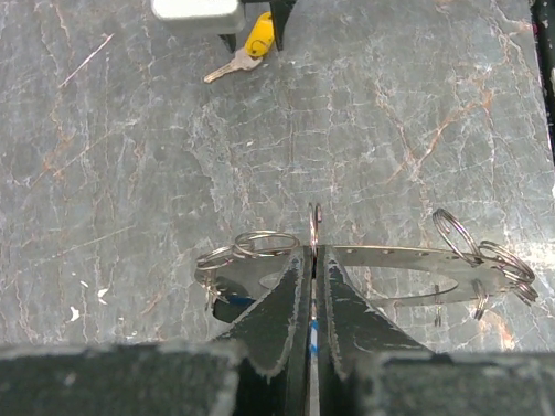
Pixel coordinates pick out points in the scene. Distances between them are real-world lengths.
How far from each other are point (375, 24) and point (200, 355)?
1.316 ft

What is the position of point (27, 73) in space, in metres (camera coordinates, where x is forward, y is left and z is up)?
(0.462, 0.232, 0.126)

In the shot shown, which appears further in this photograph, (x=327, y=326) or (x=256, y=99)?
(x=256, y=99)

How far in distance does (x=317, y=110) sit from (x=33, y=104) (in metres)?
0.26

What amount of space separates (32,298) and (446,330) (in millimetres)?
306

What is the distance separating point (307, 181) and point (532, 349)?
0.620 feet

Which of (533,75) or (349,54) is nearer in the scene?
(533,75)

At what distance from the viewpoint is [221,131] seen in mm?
391

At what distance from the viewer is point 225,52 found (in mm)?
417

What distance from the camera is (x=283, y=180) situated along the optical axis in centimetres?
36.4

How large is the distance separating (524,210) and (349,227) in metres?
0.12

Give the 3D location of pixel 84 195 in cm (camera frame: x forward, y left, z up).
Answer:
(40.2, 15.5, 1.0)

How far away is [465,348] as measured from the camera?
0.30 meters

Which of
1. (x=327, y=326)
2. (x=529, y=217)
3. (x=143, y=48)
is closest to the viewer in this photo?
(x=327, y=326)

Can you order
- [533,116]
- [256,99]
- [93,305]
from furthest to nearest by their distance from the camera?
[256,99] → [93,305] → [533,116]

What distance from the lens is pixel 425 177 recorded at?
33.8 centimetres

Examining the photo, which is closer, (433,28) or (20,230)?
(433,28)

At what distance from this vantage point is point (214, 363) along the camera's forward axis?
0.03 m

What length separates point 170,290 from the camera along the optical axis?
0.36 m

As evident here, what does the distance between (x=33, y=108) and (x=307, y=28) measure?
25.5 cm

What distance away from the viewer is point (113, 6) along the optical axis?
1.528 ft

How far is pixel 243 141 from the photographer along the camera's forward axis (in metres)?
0.38

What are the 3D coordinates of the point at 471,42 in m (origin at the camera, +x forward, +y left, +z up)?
(0.364, -0.155, 0.132)
